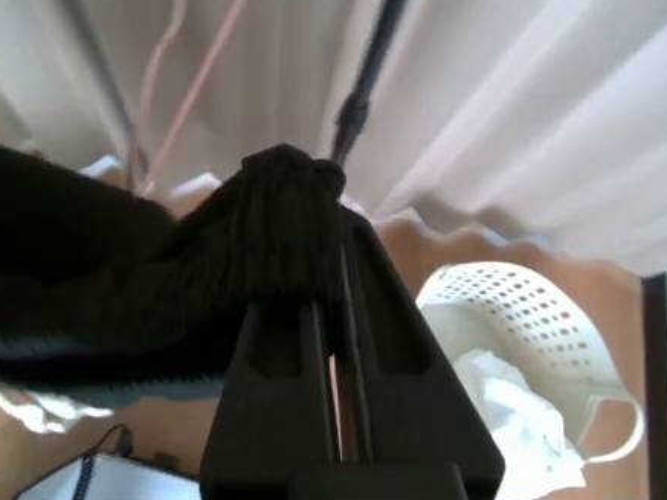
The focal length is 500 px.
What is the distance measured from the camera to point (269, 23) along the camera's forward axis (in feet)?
2.570

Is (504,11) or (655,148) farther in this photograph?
(655,148)

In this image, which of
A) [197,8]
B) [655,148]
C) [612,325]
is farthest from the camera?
[612,325]

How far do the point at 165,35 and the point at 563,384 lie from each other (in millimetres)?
1078

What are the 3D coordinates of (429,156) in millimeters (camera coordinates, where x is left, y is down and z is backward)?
(-193, -191, -1027)

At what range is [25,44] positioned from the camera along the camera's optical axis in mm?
850

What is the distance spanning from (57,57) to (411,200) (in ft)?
2.894

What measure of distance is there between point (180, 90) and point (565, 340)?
38.81 inches

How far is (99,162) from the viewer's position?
1.314 meters

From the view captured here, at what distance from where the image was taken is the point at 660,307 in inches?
55.80

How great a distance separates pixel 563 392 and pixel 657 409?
414 millimetres

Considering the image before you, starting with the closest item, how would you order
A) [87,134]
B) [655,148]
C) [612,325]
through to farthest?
[655,148] < [87,134] < [612,325]

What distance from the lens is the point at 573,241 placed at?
54.90 inches

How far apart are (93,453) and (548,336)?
1.011 m

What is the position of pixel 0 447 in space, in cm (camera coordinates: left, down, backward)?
(78.9, 47.1, -109.9)

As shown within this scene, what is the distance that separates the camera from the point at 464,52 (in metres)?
0.753

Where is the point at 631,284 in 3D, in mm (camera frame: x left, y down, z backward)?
(-841, 97, -1492)

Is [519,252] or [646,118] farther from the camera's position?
[519,252]

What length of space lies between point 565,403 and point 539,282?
26.4cm

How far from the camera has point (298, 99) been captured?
950 mm

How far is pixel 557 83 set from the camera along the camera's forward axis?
0.795m

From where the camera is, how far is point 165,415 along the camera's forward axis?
46.60 inches

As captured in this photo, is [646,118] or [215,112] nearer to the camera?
[646,118]
